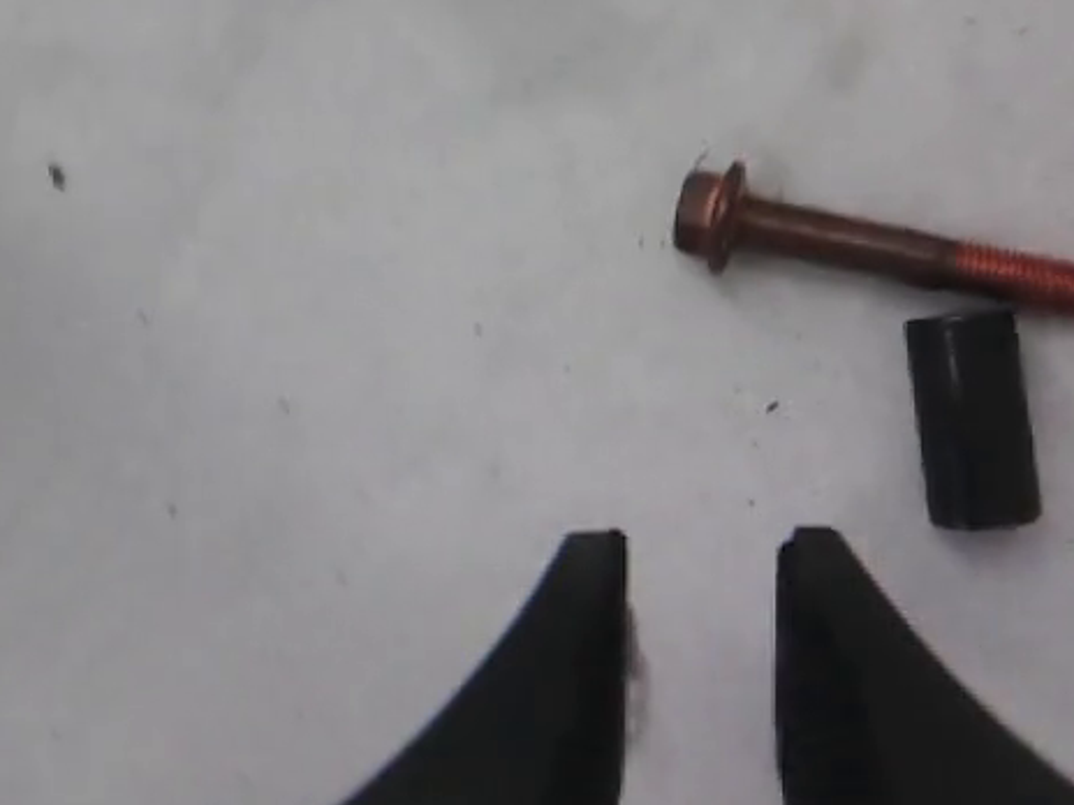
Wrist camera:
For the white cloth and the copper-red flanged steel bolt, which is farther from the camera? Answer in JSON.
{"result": "white cloth"}
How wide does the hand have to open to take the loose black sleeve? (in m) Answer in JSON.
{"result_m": 0.018}
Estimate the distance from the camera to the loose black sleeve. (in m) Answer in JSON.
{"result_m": 0.180}
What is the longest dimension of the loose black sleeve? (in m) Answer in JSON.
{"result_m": 0.034}
